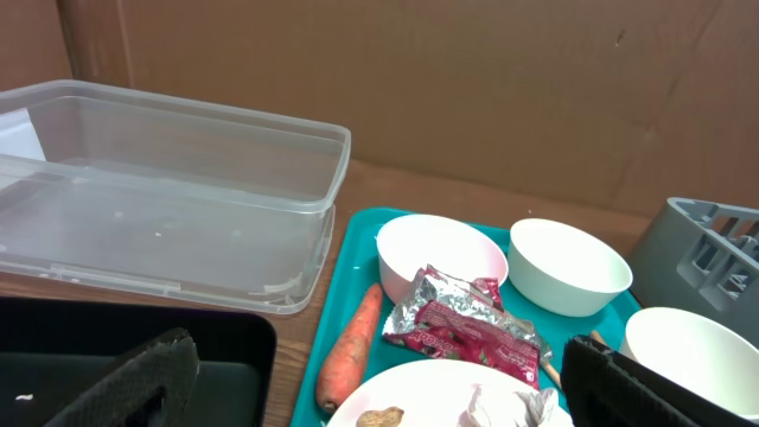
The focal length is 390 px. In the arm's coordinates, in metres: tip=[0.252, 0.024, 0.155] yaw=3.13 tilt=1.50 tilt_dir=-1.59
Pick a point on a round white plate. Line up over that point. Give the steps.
Round white plate: at (428, 387)
Spot straight below the gripper: below the image
Gap right in the image ≈ 0.061 m
Gap up in the image ≈ 0.102 m
Image right, in the arm's axes = (cos(yaw), sin(yaw)) = (cos(3.13), sin(3.13)) = (-1.000, 0.012)
Image up, in the arm's axes = (-sin(yaw), cos(yaw)) = (-0.012, -1.000)
Move = gap right × image right + gap up × image up = 0.061 × (-1.000, 0.012) + 0.102 × (-0.012, -1.000) = (-0.062, -0.101) m
New position = tip + move = (0.252, 0.024) + (-0.062, -0.101) = (0.190, -0.077) m
Distance to move = √((-0.062)² + (-0.101)²) = 0.119 m
Lined up before moving (within 0.02 m)? 0.119 ≥ 0.02, so no
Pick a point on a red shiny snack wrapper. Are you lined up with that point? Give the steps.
Red shiny snack wrapper: at (448, 322)
Spot straight below the gripper: below the image
Gap right in the image ≈ 0.069 m
Gap up in the image ≈ 0.131 m
Image right, in the arm's axes = (cos(yaw), sin(yaw)) = (cos(3.13), sin(3.13)) = (-1.000, 0.012)
Image up, in the arm's axes = (-sin(yaw), cos(yaw)) = (-0.012, -1.000)
Move = gap right × image right + gap up × image up = 0.069 × (-1.000, 0.012) + 0.131 × (-0.012, -1.000) = (-0.071, -0.130) m
New position = tip + move = (0.252, 0.024) + (-0.071, -0.130) = (0.181, -0.106) m
Distance to move = √((-0.071)² + (-0.130)²) = 0.148 m
Lined up (within 0.02 m)? 0.148 ≥ 0.02, so no
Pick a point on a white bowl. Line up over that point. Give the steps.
White bowl: at (591, 274)
Spot straight below the gripper: below the image
Gap right in the image ≈ 0.251 m
Gap up in the image ≈ 0.255 m
Image right, in the arm's axes = (cos(yaw), sin(yaw)) = (cos(3.13), sin(3.13)) = (-1.000, 0.012)
Image up, in the arm's axes = (-sin(yaw), cos(yaw)) = (-0.012, -1.000)
Move = gap right × image right + gap up × image up = 0.251 × (-1.000, 0.012) + 0.255 × (-0.012, -1.000) = (-0.254, -0.252) m
New position = tip + move = (0.252, 0.024) + (-0.254, -0.252) = (-0.002, -0.228) m
Distance to move = √((-0.254)² + (-0.252)²) = 0.358 m
Lined up before moving (within 0.02 m)? 0.358 ≥ 0.02, so no
